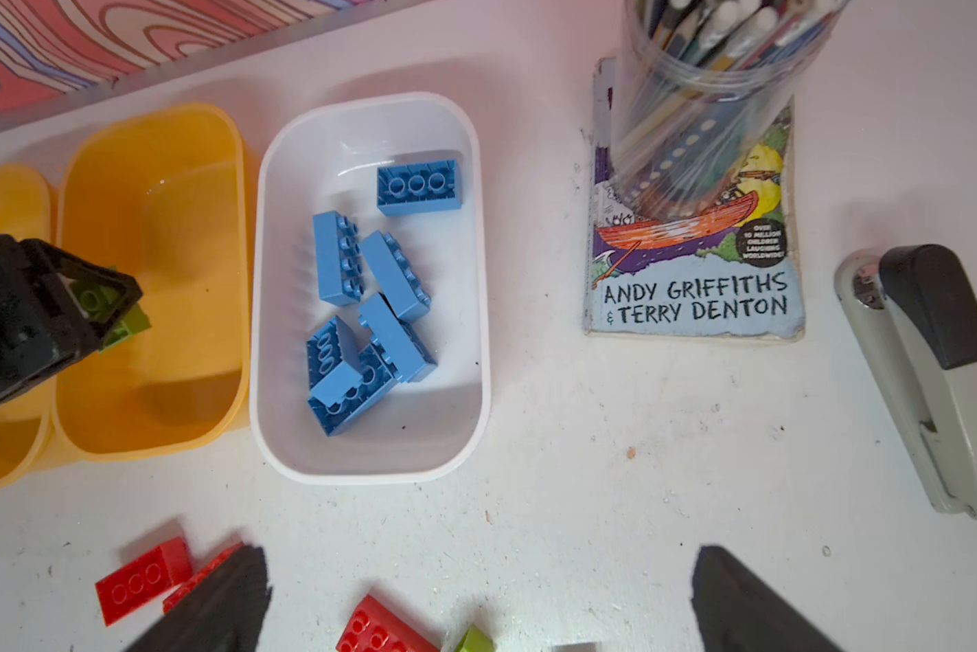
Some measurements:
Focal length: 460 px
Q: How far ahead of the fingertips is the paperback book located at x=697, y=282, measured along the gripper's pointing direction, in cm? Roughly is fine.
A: 22 centimetres
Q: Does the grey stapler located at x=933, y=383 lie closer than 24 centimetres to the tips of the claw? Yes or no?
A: no
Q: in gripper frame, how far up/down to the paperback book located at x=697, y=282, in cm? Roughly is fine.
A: down: 4 centimetres
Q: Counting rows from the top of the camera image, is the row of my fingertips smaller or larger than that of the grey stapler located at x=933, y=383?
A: larger
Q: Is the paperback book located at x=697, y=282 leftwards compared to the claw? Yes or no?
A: no
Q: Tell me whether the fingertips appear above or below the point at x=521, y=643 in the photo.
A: above
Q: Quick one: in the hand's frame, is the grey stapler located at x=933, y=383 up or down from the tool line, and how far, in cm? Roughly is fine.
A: down: 7 centimetres
